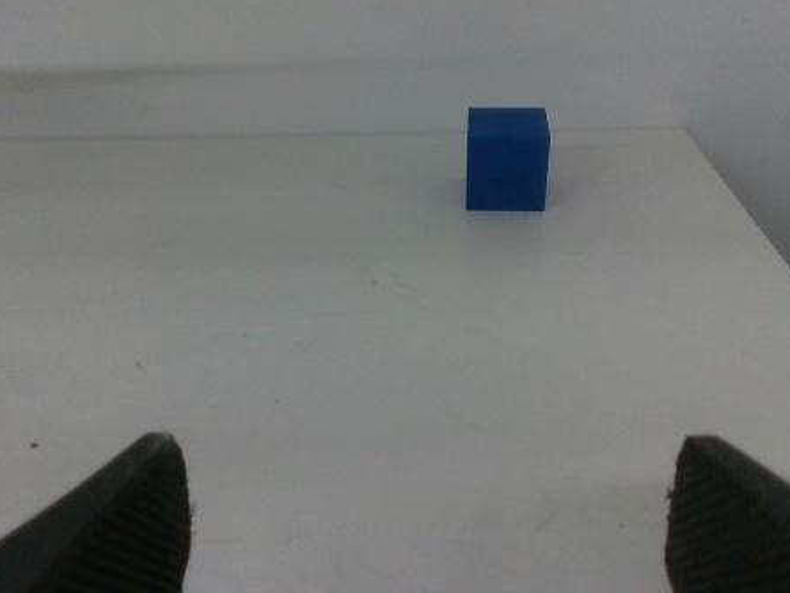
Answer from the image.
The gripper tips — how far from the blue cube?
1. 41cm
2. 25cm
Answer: 1
